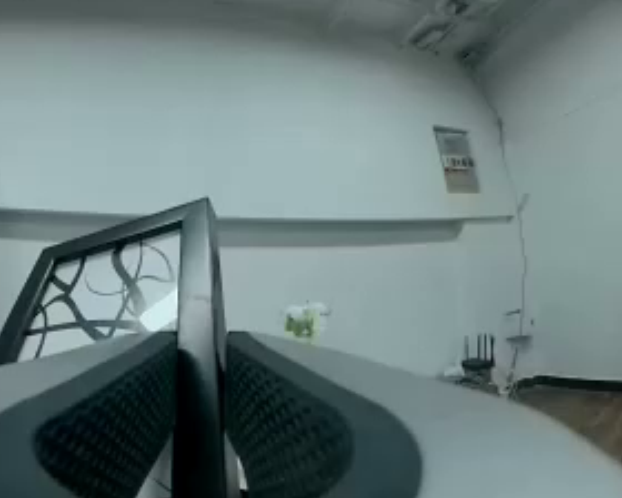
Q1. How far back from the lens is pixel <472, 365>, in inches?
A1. around 91.7 inches

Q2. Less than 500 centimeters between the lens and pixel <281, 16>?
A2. yes

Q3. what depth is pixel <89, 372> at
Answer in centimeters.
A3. around 7.2 centimeters

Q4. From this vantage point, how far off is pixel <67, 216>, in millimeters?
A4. around 1509 millimeters

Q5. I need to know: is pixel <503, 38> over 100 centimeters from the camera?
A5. yes

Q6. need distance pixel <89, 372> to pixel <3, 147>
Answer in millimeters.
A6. around 2007 millimeters

